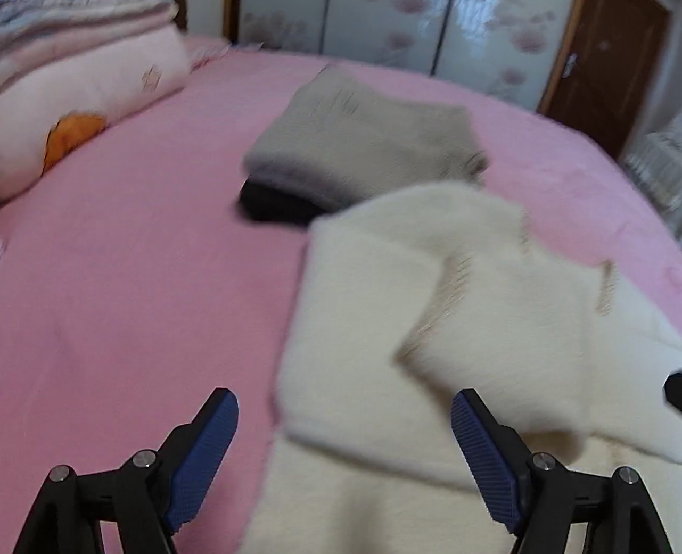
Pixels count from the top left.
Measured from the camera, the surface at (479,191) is 30 centimeters away.
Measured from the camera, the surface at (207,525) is 13 centimeters away.
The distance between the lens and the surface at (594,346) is 25 centimeters.
